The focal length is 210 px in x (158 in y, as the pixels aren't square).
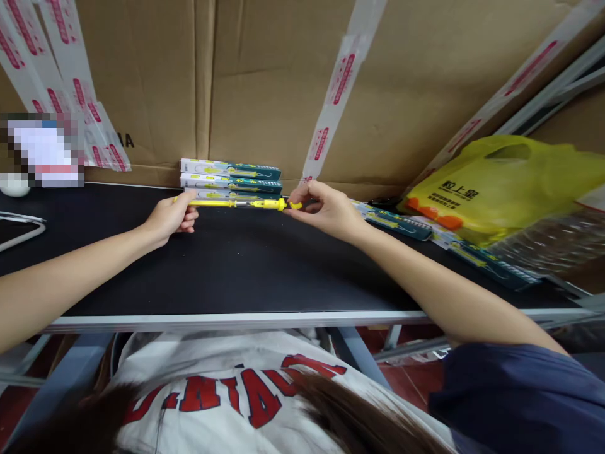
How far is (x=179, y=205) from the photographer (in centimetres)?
25.0

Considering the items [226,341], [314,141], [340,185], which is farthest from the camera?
[340,185]

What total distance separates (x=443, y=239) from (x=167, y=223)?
0.535 meters

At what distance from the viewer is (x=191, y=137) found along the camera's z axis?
371mm

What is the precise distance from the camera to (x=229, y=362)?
9.28 inches

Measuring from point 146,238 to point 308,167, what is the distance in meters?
0.420

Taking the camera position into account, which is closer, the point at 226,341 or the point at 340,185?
the point at 226,341

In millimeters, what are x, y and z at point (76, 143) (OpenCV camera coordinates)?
(-442, -226, 301)

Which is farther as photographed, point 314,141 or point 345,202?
point 314,141

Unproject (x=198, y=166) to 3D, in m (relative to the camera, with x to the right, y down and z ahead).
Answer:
(-0.214, -0.172, 0.394)

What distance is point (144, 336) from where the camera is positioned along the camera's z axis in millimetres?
336

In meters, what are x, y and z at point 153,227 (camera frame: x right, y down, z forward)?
(-0.186, 0.000, 0.219)

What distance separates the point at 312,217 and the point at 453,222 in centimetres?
35.7

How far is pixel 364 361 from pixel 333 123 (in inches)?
23.52

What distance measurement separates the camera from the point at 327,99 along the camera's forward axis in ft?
1.380

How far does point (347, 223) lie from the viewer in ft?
0.979

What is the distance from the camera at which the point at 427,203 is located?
0.569 metres

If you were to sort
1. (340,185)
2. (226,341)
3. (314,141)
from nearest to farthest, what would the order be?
1. (226,341)
2. (314,141)
3. (340,185)

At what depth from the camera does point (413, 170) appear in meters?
0.644

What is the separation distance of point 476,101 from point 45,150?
85.5cm

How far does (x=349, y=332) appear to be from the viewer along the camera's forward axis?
46.7 cm

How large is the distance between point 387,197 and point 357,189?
0.107m
